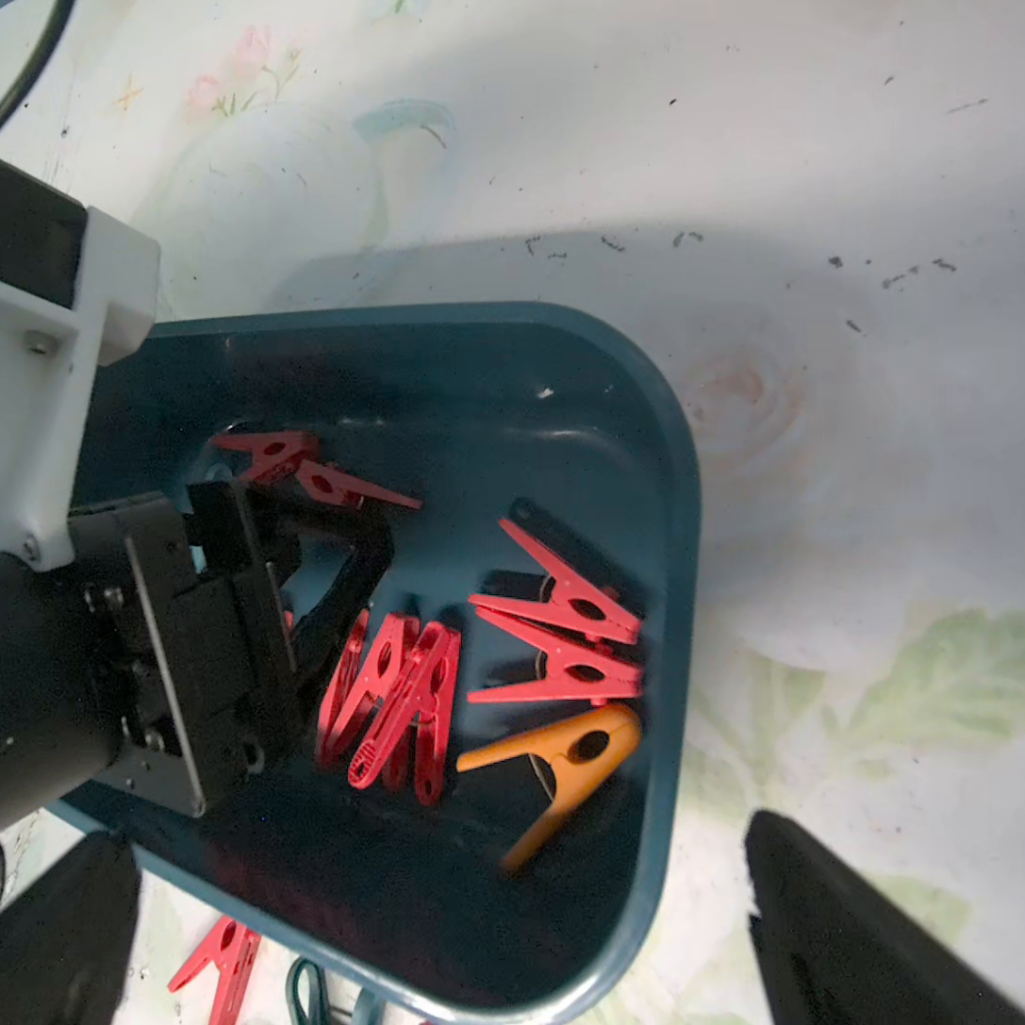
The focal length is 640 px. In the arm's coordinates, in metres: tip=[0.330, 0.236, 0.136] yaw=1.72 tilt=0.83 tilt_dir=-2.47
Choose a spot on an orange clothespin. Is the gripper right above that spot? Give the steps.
Orange clothespin: at (561, 743)
Spot straight below the gripper: (602, 750)
Error right in the picture ~ -0.012 m
Error up in the picture ~ 0.001 m
Picture right, in the arm's axes = (cos(yaw), sin(yaw)) = (cos(1.72), sin(1.72)) = (-0.149, 0.989)
Picture up, in the arm's axes = (-sin(yaw), cos(yaw)) = (-0.989, -0.149)
Move = error right * picture right + error up * picture up = -0.012 * (-0.149, 0.989) + 0.001 * (-0.989, -0.149) = (0.001, -0.012) m
Goal = tip + move = (0.330, 0.236) + (0.001, -0.012) = (0.331, 0.224) m
Length of the move = sqrt(0.001**2 + (-0.012)**2) = 0.012 m
Lined up (within 0.02 m)? 0.012 < 0.02, so yes
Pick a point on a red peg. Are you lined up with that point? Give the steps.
Red peg: at (580, 672)
Spot straight below the gripper: (602, 750)
Error right in the picture ~ -0.007 m
Error up in the picture ~ 0.020 m
Picture right, in the arm's axes = (cos(yaw), sin(yaw)) = (cos(1.72), sin(1.72)) = (-0.149, 0.989)
Picture up, in the arm's axes = (-sin(yaw), cos(yaw)) = (-0.989, -0.149)
Move = error right * picture right + error up * picture up = -0.007 * (-0.149, 0.989) + 0.020 * (-0.989, -0.149) = (-0.019, -0.010) m
Goal = tip + move = (0.330, 0.236) + (-0.019, -0.010) = (0.311, 0.226) m
Length of the move = sqrt((-0.019)**2 + (-0.010)**2) = 0.021 m
Lined up (within 0.02 m)? 0.021 >= 0.02, so no
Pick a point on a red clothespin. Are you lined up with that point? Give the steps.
Red clothespin: at (228, 948)
Spot straight below the gripper: (602, 750)
Error right in the picture ~ -0.145 m
Error up in the picture ~ -0.078 m
Picture right, in the arm's axes = (cos(yaw), sin(yaw)) = (cos(1.72), sin(1.72)) = (-0.149, 0.989)
Picture up, in the arm's axes = (-sin(yaw), cos(yaw)) = (-0.989, -0.149)
Move = error right * picture right + error up * picture up = -0.145 * (-0.149, 0.989) + (-0.078) * (-0.989, -0.149) = (0.099, -0.132) m
Goal = tip + move = (0.330, 0.236) + (0.099, -0.132) = (0.429, 0.104) m
Length of the move = sqrt(0.099**2 + (-0.132)**2) = 0.165 m
Lined up (within 0.02 m)? 0.165 >= 0.02, so no
